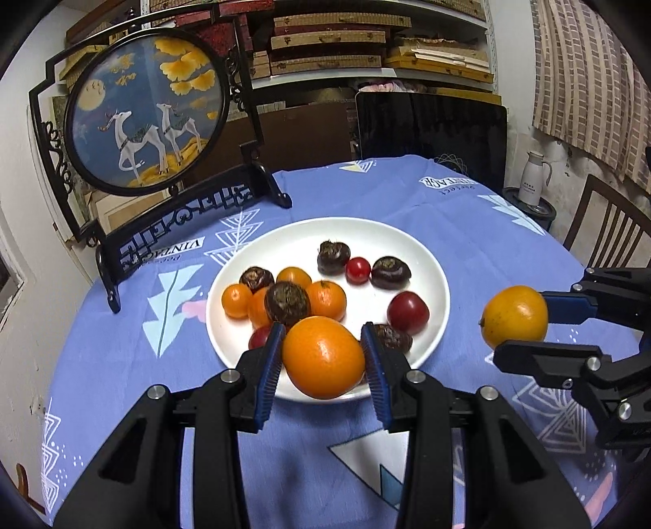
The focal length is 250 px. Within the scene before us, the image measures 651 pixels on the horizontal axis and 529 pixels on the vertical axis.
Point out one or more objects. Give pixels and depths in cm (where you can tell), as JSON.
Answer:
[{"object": "large orange", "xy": [323, 358], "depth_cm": 9.5}, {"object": "white plate", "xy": [431, 260], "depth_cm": 26.3}, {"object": "wooden chair", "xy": [605, 229]}, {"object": "white kettle", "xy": [533, 179]}, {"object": "black carved stand", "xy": [146, 109], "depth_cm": 26.9}]

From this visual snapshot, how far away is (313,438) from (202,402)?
0.477 feet

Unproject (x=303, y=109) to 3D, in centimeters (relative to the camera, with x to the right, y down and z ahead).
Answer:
(-8.4, -71.9, 97.7)

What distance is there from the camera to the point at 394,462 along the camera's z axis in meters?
0.14

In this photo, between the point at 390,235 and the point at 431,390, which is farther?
the point at 390,235

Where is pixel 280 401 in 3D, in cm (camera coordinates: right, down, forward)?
(-3.6, 11.8, 19.5)

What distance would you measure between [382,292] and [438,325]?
8.3cm

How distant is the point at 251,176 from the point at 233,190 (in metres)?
0.05

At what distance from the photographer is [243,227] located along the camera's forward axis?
0.44 meters

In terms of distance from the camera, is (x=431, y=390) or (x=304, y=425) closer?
(x=431, y=390)

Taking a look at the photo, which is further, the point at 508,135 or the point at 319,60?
the point at 508,135

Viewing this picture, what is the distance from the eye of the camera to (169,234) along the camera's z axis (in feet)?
1.33

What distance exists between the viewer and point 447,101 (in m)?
0.93

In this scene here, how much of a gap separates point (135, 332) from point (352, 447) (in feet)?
1.00

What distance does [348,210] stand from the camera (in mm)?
435

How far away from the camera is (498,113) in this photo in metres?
0.95

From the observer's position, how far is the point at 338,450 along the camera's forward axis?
15.8 cm

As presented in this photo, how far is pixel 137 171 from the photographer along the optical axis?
30.9cm
